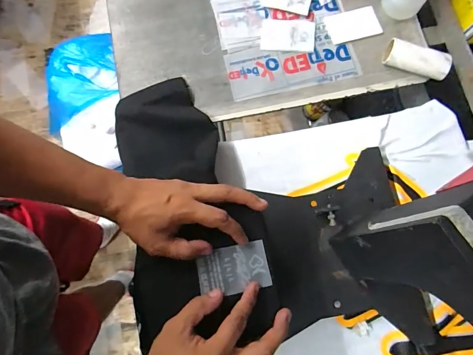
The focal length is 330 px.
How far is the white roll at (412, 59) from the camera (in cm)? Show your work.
Endpoints: (385, 50), (450, 69)
Real span ≈ 11.6 cm
Apparent span = sqrt((450 - 385)^2 + (69 - 50)^2) = 68 px
Depth = focal length * real span / apparent span = 330 * 11.6 / 68 = 56.3 cm
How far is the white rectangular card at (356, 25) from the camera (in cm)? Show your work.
Endpoints: (327, 31), (378, 19)
Real span ≈ 9.6 cm
Apparent span = sqrt((378 - 327)^2 + (31 - 19)^2) = 52 px
Depth = focal length * real span / apparent span = 330 * 9.6 / 52 = 60.9 cm
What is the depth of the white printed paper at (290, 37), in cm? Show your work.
Endpoints: (260, 34), (314, 36)
Real span ≈ 9.9 cm
Apparent span = sqrt((314 - 260)^2 + (36 - 34)^2) = 54 px
Depth = focal length * real span / apparent span = 330 * 9.9 / 54 = 60.5 cm
